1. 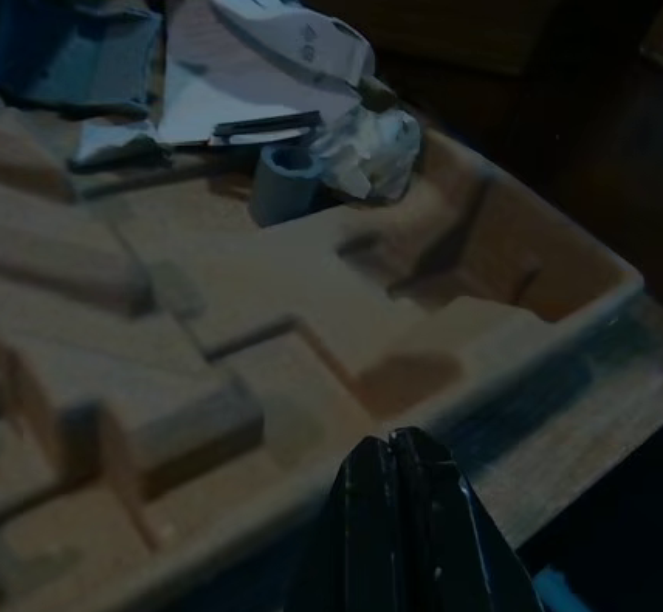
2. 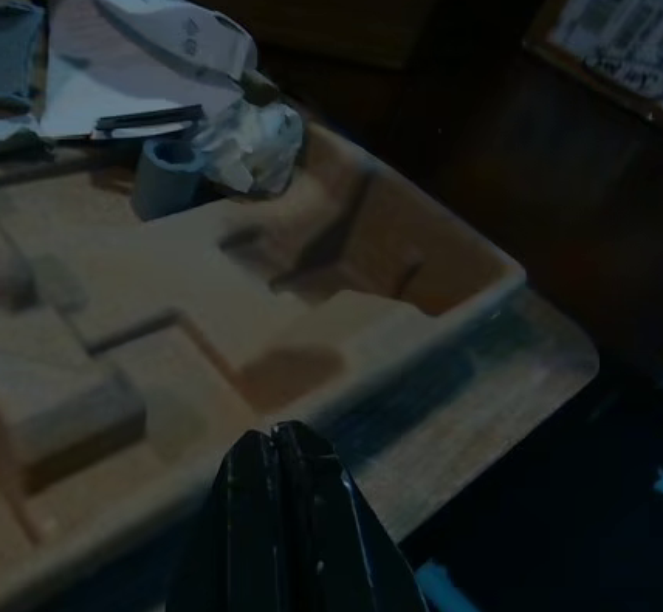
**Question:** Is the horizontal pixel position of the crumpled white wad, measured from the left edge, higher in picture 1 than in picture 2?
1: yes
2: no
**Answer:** 1

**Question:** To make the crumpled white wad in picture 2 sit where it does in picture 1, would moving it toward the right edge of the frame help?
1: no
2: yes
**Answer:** 2

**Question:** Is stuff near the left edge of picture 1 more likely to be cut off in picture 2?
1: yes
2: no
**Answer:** 1

